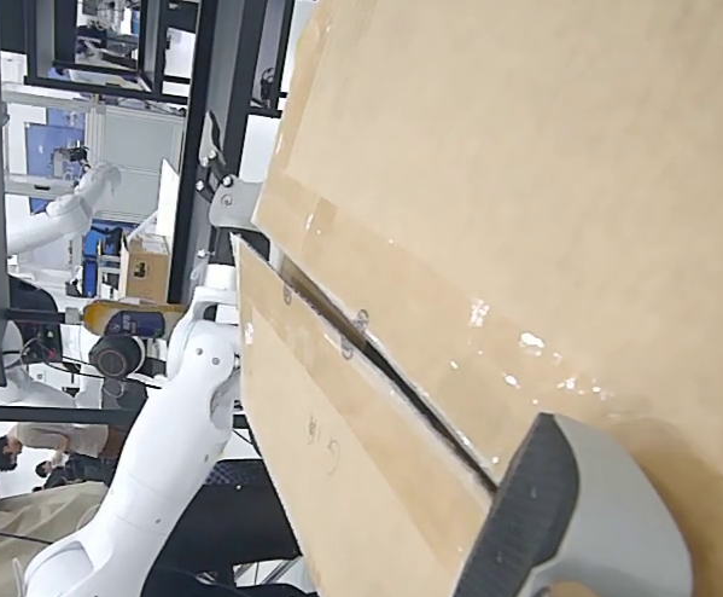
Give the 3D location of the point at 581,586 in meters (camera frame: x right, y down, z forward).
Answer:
(0.028, 0.037, 0.074)

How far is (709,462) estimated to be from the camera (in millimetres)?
90

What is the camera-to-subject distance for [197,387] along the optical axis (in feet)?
1.748

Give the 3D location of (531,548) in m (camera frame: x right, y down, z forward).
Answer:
(0.025, 0.036, 0.083)

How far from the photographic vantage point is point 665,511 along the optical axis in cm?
8.4

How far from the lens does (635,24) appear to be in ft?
0.404

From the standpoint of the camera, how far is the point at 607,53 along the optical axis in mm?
128

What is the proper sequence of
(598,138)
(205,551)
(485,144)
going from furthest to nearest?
(205,551)
(485,144)
(598,138)

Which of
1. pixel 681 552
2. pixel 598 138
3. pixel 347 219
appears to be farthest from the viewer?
pixel 347 219

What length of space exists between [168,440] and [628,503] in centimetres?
50.7

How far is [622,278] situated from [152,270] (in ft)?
6.427

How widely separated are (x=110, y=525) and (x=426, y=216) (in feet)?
1.626

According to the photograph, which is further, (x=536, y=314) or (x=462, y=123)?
(x=462, y=123)

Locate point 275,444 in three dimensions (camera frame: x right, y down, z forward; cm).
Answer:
(-4.2, 7.7, 29.0)

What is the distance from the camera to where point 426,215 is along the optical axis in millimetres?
175

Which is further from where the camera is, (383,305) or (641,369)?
(383,305)

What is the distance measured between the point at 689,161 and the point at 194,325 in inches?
19.86

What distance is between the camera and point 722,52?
106 mm

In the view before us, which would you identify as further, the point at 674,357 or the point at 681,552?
the point at 674,357

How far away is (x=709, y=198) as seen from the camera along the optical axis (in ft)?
0.335

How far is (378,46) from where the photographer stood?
229mm

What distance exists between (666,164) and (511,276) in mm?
38

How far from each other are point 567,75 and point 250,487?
0.978 meters
